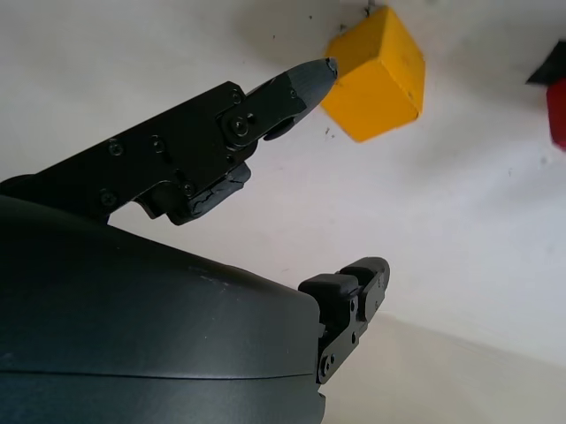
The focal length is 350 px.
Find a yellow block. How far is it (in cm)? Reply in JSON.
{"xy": [376, 76], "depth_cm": 18.1}
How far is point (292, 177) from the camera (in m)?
0.36
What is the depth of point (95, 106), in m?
0.34
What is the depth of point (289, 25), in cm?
22.3
